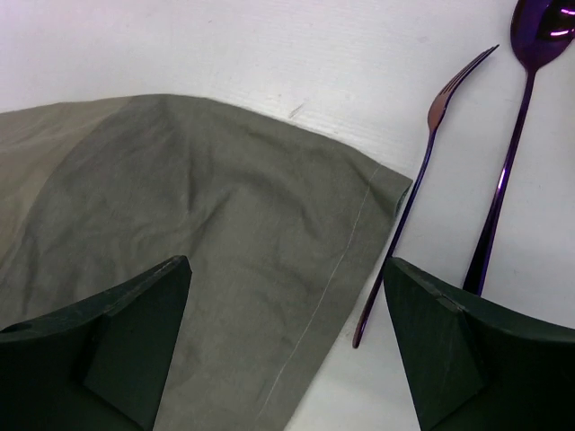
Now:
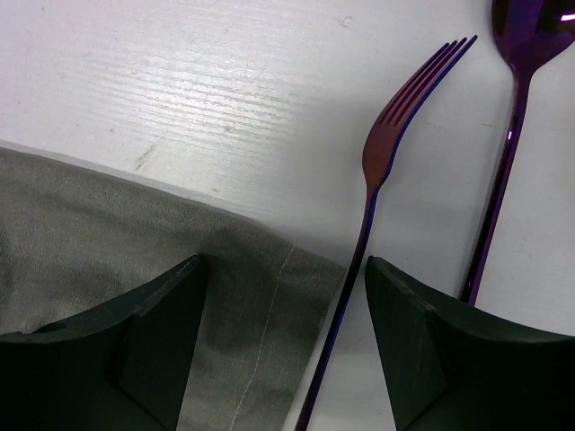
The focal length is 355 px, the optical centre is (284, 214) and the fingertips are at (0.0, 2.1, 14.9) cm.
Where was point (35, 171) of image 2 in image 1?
[235, 113]
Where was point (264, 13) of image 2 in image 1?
[375, 34]
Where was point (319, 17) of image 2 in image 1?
[407, 37]
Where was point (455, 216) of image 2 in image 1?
[487, 149]
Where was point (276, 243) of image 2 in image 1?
[370, 162]
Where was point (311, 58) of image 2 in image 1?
[401, 60]
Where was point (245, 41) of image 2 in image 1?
[363, 49]
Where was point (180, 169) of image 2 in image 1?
[316, 119]
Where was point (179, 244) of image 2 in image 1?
[310, 160]
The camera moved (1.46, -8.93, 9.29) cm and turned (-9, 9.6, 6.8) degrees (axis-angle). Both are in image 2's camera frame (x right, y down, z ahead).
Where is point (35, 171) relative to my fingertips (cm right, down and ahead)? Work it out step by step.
In image 1: (235, 113)
Lens distortion: small
Corrected for the turn = (235, 113) rotated by (9, -9.6, -6.8) degrees = (151, 55)
Parallax in x = 151 - 35 = 116 px
Pixels from centre = 151 - 284 = -133 px
Depth = (focal length * move right - pixels from centre * move ahead) / parallax = (355 * 1.46 - (-133) * 9.29) / 116 = (518.3 - (-1235.57)) / 116 = 1753.87 / 116 = 15.1 cm
Right of the camera = (x - centre x) * depth / focal length = (35 - 284) * 15.1 / 355 = -10.6 cm
Down from the camera = (y - centre y) * depth / focal length = (171 - 214) * 15.1 / 355 = -1.8 cm
Offset = (right, down, depth) - fingertips = (-10.6, -1.8, 15.1) - (0.0, 2.1, 14.9) = (-10.6, -3.9, 0.2) cm
Would closing now pinch that exact spot? no
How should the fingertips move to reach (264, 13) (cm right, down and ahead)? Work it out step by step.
In image 1: (375, 34)
Lens distortion: small
Corrected for the turn = (375, 34) rotated by (9, -9.6, -6.8) degrees = (293, -44)
Parallax in y = -44 - 13 = -57 px
Pixels from centre = -44 - 214 = -258 px
Depth = (focal length * move down - pixels from centre * move ahead) / parallax = (355 * (-8.93) - (-258) * 9.29) / (-57) = (-3170.15 - (-2396.82)) / (-57) = -773.33 / (-57) = 13.6 cm
Right of the camera = (x - centre x) * depth / focal length = (264 - 284) * 13.6 / 355 = -0.8 cm
Down from the camera = (y - centre y) * depth / focal length = (13 - 214) * 13.6 / 355 = -7.7 cm
Offset = (right, down, depth) - fingertips = (-0.8, -7.7, 13.6) - (0.0, 2.1, 14.9) = (-0.8, -9.8, -1.3) cm
Would closing now pinch that exact spot? no
